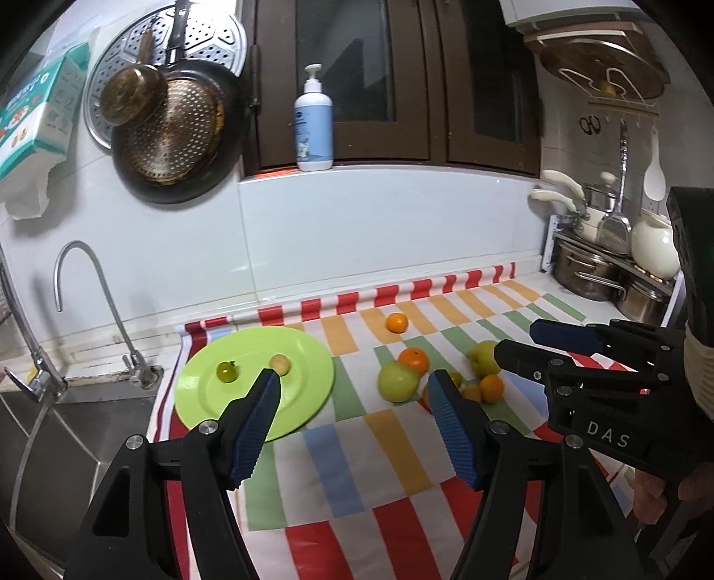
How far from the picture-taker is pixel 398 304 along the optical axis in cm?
51.4

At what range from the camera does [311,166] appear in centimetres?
39.5

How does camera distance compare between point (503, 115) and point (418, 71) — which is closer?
point (418, 71)

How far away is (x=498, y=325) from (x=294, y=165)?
45.7 centimetres

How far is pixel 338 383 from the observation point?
1.121 ft

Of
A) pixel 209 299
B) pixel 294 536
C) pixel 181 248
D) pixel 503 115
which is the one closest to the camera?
pixel 294 536

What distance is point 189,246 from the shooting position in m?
0.376

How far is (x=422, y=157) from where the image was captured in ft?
1.616

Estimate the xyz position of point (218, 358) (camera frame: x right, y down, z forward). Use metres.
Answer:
(-0.203, 0.083, 0.369)

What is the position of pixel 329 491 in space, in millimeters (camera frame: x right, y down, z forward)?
(-23, 175, 211)

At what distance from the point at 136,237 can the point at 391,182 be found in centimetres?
44.1

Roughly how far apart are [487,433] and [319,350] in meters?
0.319

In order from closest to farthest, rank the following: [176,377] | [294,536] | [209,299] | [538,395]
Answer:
1. [294,536]
2. [538,395]
3. [176,377]
4. [209,299]

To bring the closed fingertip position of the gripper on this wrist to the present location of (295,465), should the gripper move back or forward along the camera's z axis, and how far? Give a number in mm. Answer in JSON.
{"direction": "forward", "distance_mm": 106}

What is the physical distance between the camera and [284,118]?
0.386 meters

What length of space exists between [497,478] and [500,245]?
63.3 cm

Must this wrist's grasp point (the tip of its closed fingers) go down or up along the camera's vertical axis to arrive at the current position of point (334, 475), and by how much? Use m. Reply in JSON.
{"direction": "down", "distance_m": 0.131}

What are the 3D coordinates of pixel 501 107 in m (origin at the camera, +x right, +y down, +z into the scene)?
(0.369, -0.490, 0.481)

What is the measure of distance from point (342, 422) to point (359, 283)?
27.4 cm

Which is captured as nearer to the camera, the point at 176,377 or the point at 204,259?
the point at 176,377

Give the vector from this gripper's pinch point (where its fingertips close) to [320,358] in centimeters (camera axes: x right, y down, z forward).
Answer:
(-4.5, 4.0, 23.0)

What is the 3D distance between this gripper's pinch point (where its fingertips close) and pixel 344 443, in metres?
0.172

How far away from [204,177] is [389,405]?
39.0cm

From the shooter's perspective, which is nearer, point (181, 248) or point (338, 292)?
point (181, 248)

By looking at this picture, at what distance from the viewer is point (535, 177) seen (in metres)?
0.599

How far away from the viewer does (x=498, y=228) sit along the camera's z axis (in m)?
0.550

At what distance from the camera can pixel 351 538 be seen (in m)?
0.168
